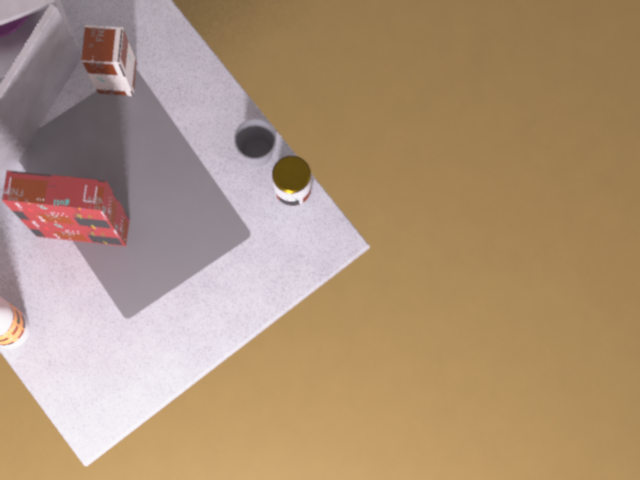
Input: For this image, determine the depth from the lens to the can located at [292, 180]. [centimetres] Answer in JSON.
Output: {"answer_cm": 271}
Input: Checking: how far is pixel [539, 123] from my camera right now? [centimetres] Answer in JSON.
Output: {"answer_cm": 360}
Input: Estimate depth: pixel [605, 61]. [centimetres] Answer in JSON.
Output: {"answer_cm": 363}
